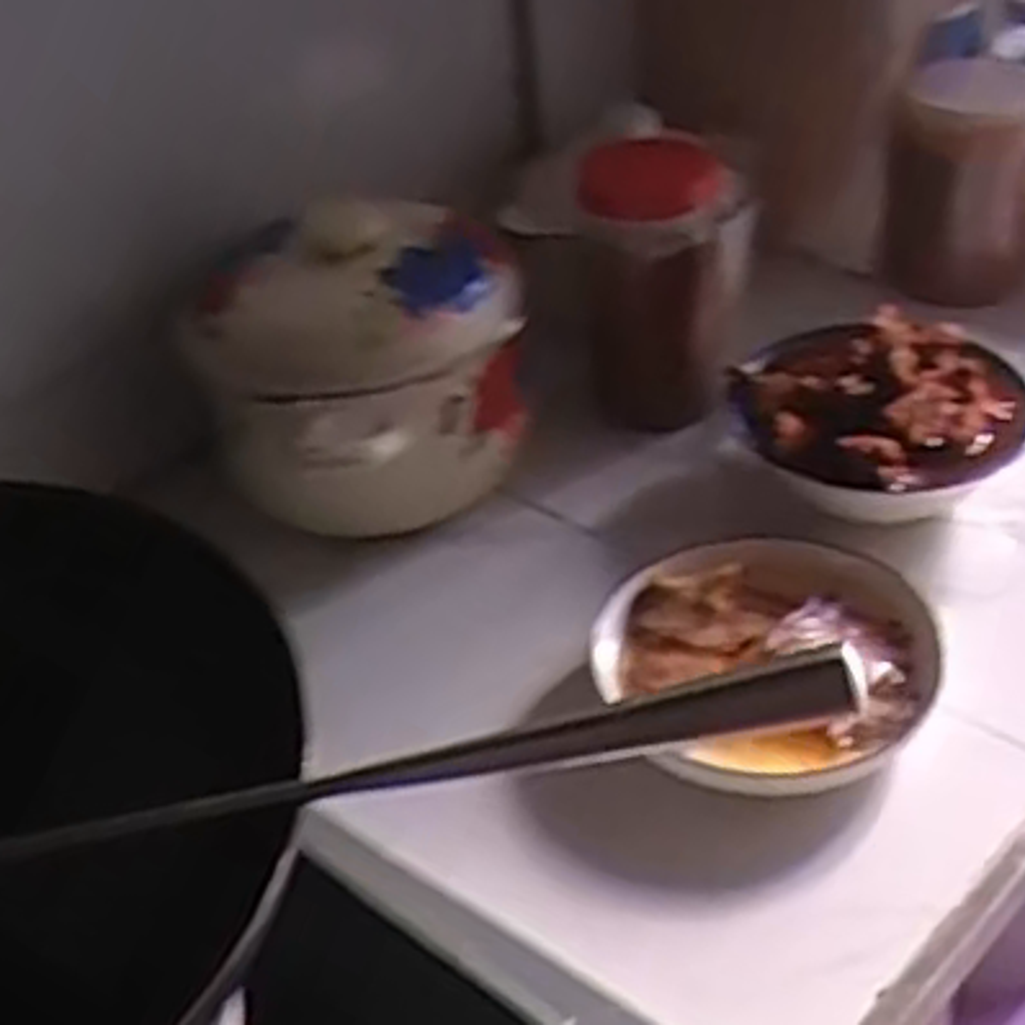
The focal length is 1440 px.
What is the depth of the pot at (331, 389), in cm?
84.8
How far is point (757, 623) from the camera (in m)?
0.718
